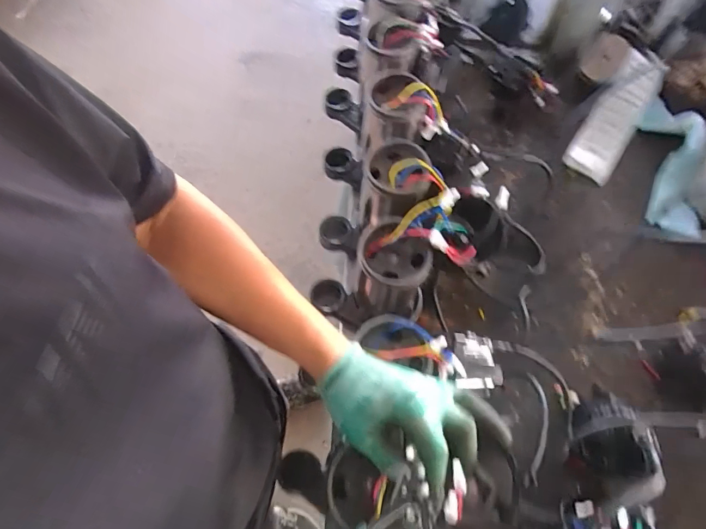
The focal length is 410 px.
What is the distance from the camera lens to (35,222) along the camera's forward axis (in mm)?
211

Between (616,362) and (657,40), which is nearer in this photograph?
(616,362)

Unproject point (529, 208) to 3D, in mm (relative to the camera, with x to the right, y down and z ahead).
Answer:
(316, -101, 735)

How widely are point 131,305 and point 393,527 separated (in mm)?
254

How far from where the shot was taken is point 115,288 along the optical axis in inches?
9.52

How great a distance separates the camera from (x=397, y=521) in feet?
1.051

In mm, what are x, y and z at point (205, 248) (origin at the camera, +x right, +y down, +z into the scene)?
(-138, -15, 384)

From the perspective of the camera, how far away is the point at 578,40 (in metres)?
0.910

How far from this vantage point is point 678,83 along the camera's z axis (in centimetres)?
80.8

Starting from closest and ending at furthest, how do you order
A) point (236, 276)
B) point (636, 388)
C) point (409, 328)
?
point (236, 276) → point (409, 328) → point (636, 388)

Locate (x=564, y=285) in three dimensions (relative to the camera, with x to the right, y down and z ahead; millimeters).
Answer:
(342, 35, 663)

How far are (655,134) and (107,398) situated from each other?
0.959 metres

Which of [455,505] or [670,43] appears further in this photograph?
[670,43]

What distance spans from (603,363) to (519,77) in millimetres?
546

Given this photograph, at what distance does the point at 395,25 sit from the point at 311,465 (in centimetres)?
67.9

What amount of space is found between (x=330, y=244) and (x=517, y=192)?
1.132 feet

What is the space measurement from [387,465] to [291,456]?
0.753 feet

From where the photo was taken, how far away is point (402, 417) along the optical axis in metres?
0.348

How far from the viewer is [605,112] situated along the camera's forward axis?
82.2 cm

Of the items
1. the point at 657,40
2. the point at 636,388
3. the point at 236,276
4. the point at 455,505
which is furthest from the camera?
the point at 657,40

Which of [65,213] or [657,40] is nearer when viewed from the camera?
[65,213]

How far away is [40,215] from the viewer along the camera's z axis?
0.216 metres

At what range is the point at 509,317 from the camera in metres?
0.648
